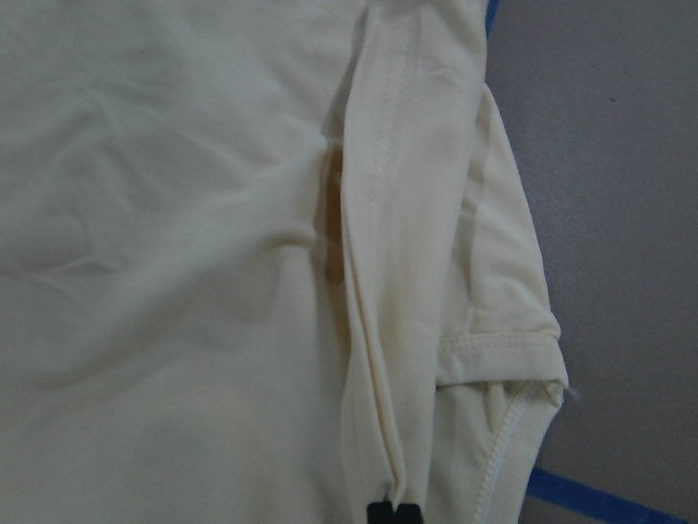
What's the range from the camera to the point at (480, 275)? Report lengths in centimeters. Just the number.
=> 20.6
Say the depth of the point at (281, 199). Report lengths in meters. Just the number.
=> 0.198
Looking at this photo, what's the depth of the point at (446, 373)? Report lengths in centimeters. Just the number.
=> 19.2
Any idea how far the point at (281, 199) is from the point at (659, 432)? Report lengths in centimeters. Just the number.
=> 17.4
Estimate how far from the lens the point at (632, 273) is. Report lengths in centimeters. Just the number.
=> 22.1
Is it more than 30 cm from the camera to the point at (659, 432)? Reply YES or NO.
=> NO
